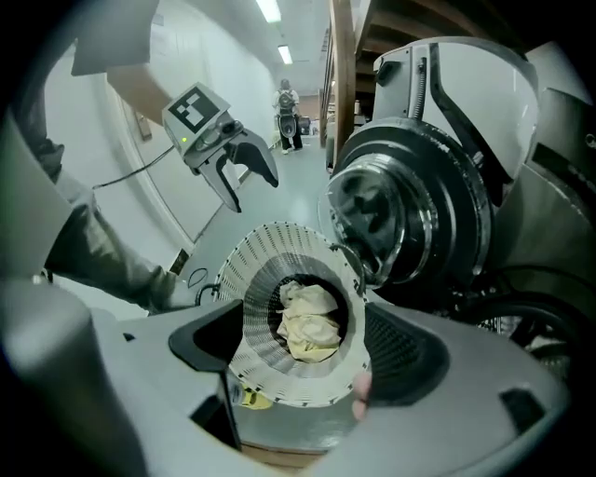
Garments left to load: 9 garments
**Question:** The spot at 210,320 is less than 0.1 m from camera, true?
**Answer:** Yes

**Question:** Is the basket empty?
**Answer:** No, there is some fabric in it.

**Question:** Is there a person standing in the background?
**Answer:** Yes, there is.

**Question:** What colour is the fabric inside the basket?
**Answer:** Cream or pale yellow.

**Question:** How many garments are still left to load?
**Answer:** There are 9 garments left to load.

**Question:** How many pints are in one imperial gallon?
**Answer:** There are 8 pints in one imperial gallon.

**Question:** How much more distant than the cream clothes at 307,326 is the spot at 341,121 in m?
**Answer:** That's about 0.599 m.

